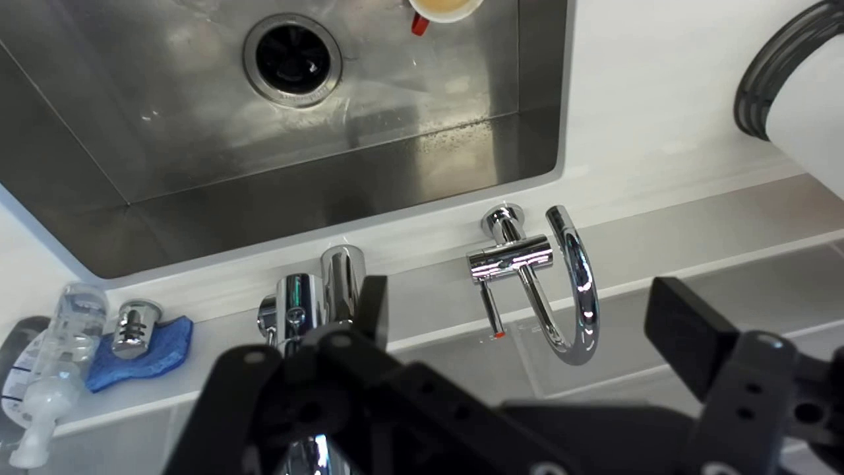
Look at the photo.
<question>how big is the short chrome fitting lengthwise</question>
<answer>2.7 in</answer>
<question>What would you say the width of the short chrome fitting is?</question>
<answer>1.6 in</answer>
